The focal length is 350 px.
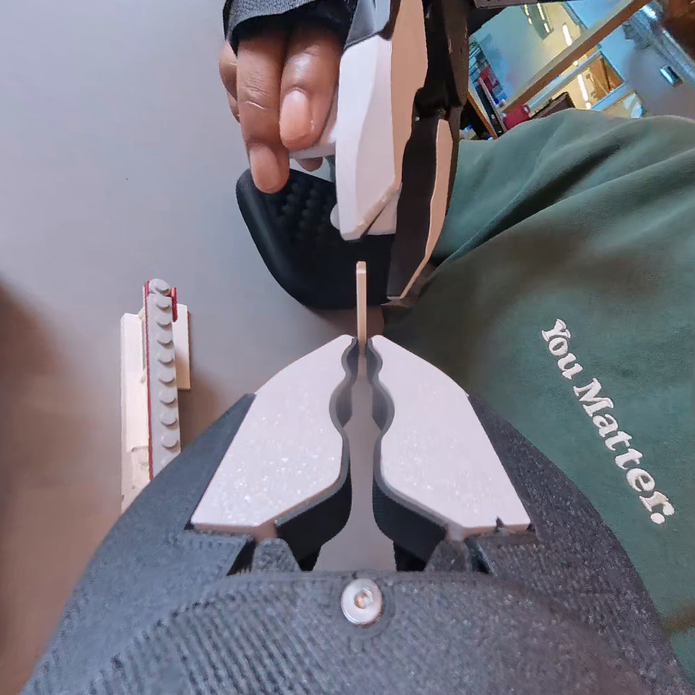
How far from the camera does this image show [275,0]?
0.12 metres

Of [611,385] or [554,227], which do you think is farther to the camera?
[554,227]

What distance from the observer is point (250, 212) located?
0.26 m

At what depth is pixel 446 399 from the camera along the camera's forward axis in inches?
3.64

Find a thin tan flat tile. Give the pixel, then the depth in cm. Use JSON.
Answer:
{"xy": [361, 303], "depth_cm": 13.2}

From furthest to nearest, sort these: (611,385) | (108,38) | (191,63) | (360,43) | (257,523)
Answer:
1. (191,63)
2. (108,38)
3. (611,385)
4. (360,43)
5. (257,523)

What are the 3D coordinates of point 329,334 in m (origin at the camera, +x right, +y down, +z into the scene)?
(-0.012, -0.008, 0.276)

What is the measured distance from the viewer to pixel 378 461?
0.246 feet

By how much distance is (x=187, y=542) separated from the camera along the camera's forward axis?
0.199 feet

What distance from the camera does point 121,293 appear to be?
177 mm

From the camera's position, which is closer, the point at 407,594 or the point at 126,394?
the point at 407,594

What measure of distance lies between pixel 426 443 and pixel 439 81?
0.16 metres

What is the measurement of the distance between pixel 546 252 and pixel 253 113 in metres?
0.23

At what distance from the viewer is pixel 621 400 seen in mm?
209

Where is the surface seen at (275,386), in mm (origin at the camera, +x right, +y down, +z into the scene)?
(-20, 12, 99)

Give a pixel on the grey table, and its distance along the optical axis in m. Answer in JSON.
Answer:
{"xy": [84, 129], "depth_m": 0.204}

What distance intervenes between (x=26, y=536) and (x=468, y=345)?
26.3 cm

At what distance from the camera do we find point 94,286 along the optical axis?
6.69 inches

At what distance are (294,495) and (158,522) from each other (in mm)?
25
